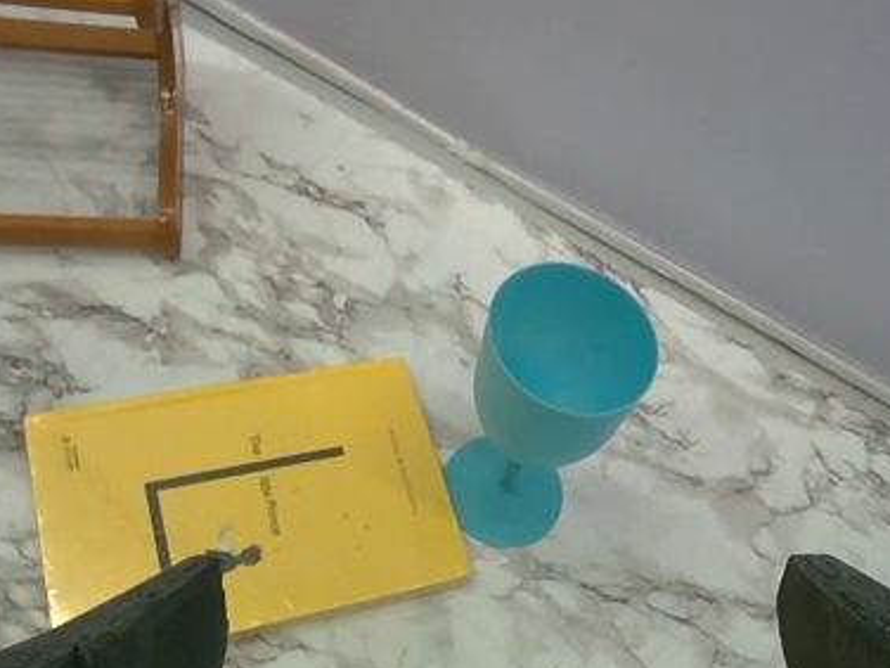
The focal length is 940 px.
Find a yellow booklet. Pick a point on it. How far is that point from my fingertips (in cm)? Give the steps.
Where the fingertips would meet: at (503, 571), depth: about 14.9 cm
Yellow booklet: at (301, 474), depth: about 52.8 cm
Forward = object depth - fingertip depth = 52.8 - 14.9 = 37.9 cm
Right of the fingertips: about -13.2 cm
Down from the fingertips: about -0.8 cm
Distance = sqrt(forward^2 + right^2 + down^2) = sqrt(37.9^2 + (-13.2)^2 + (-0.8)^2) = 40.1 cm
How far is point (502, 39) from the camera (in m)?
0.627
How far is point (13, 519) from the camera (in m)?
0.491
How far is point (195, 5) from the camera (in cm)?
70.2
